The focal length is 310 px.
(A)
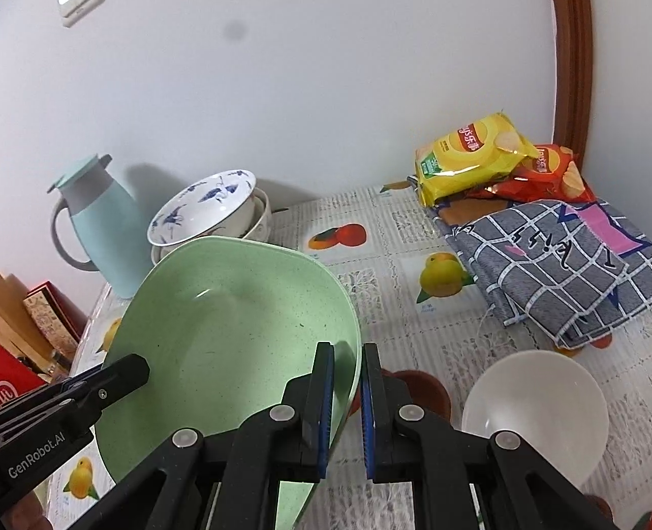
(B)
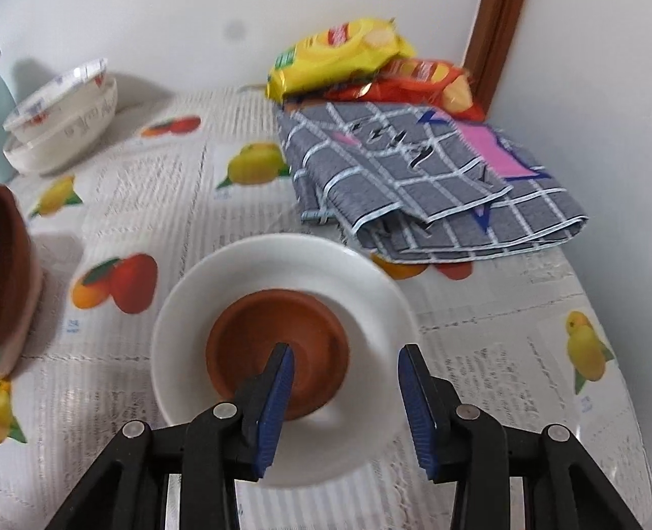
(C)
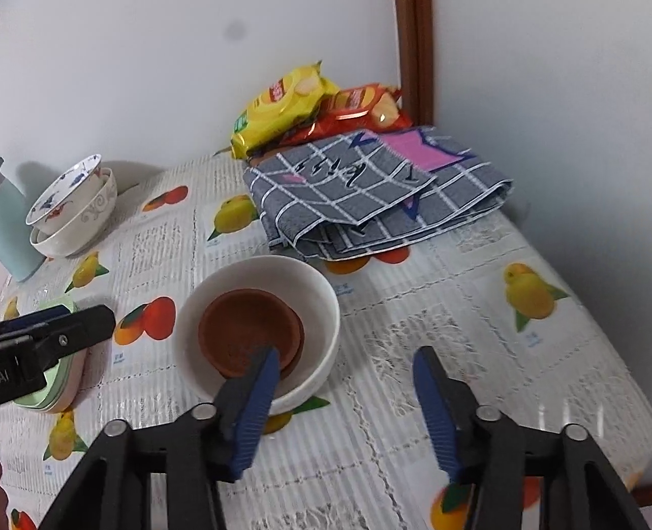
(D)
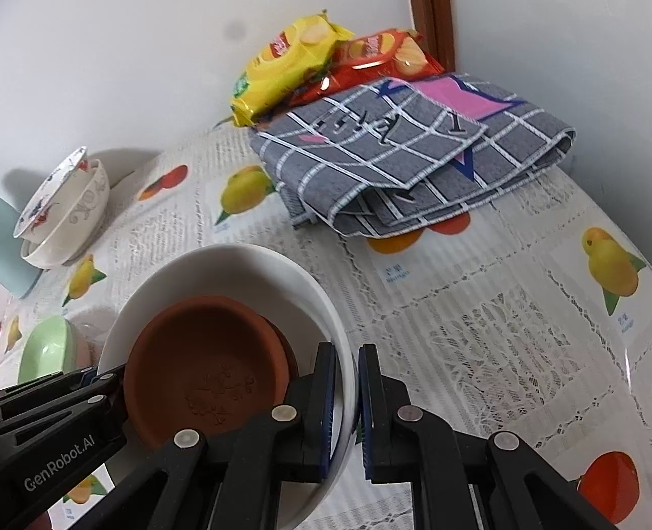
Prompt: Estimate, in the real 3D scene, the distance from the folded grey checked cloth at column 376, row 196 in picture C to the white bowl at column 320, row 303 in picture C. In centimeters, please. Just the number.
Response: 14.6

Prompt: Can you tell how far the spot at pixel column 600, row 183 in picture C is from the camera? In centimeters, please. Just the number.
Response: 25.6

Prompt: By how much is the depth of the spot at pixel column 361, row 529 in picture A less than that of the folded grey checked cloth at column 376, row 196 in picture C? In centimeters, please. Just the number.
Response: 13.1

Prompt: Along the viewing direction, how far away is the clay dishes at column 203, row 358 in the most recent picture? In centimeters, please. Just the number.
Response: 12.7

